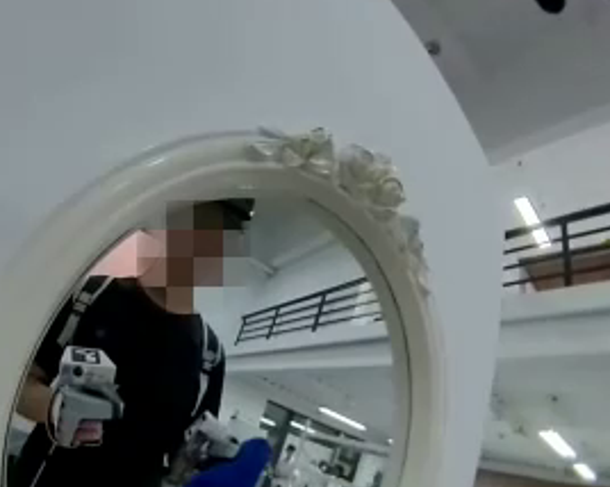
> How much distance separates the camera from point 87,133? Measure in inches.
Looks like 10.7 inches.
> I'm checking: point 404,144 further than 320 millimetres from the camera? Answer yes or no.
yes
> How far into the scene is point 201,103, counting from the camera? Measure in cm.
It's 35.6 centimetres away.
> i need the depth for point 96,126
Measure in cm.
Maybe 28.0 centimetres.
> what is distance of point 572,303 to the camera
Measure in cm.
Around 222.1 centimetres.
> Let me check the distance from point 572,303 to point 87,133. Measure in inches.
About 114.9 inches, straight-line.
